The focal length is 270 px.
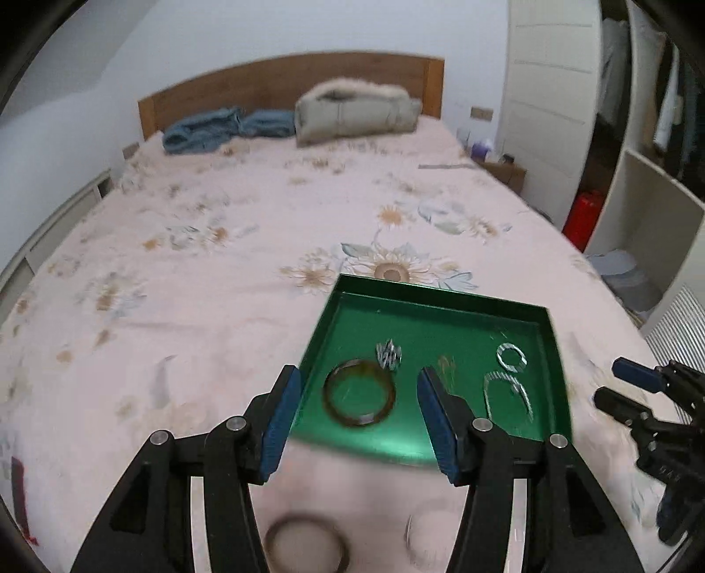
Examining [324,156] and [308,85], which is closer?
[324,156]

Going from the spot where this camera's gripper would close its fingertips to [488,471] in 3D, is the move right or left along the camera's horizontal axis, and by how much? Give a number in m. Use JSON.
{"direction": "right", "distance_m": 0.035}

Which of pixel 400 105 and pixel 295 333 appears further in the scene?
pixel 400 105

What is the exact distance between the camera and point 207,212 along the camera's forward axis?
59.1cm

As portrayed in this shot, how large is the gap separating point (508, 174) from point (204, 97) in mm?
1820

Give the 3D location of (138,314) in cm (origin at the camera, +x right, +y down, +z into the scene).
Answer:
(-37.4, 2.4, 34.7)

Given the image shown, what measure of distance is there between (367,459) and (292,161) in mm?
938

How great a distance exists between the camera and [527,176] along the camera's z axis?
130.0 cm

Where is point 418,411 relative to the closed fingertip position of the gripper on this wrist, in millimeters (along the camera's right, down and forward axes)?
(63, 80, 131)

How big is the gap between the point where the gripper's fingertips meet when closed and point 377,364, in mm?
167

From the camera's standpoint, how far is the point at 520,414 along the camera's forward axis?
247 mm

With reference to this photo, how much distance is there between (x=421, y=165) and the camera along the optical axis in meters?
0.833

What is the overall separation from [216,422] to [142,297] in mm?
307

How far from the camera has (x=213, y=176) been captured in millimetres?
818

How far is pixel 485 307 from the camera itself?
0.345 meters

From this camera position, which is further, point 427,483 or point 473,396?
point 473,396

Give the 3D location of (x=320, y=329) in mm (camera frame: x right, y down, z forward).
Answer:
(-45, 33, 313)

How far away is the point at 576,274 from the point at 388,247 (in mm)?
393

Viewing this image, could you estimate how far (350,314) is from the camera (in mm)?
358

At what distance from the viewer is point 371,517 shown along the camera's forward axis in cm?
18.5

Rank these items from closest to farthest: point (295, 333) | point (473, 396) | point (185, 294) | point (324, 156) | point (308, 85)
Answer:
point (473, 396), point (295, 333), point (185, 294), point (324, 156), point (308, 85)

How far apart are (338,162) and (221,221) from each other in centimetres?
46.0

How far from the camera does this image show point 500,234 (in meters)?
0.520

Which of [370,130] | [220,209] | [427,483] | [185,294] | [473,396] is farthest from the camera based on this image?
[370,130]

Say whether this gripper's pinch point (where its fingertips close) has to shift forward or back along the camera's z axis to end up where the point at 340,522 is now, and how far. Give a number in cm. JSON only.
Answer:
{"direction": "forward", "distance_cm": 4.9}

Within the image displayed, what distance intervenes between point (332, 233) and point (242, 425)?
1.509ft

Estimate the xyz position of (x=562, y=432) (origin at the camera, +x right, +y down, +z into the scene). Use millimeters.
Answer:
(223, 144, 209)
